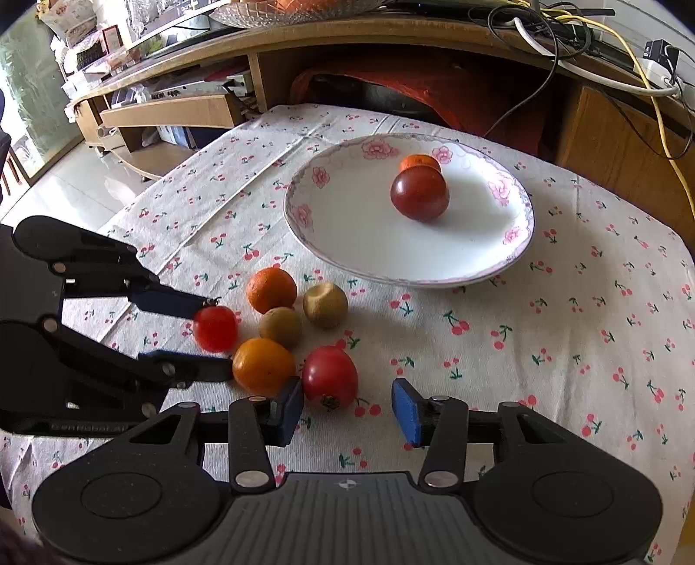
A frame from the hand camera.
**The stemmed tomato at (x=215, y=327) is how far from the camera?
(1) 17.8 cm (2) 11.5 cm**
(1)

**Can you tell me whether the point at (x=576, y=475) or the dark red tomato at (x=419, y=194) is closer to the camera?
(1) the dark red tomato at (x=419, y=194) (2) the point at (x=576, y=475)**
(2)

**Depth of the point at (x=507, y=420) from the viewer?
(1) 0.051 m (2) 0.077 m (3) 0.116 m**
(2)

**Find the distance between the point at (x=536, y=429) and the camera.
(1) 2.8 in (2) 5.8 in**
(1)

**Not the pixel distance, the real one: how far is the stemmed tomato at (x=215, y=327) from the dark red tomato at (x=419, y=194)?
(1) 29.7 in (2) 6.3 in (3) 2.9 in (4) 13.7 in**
(2)

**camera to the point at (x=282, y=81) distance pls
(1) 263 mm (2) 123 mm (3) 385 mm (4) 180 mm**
(3)

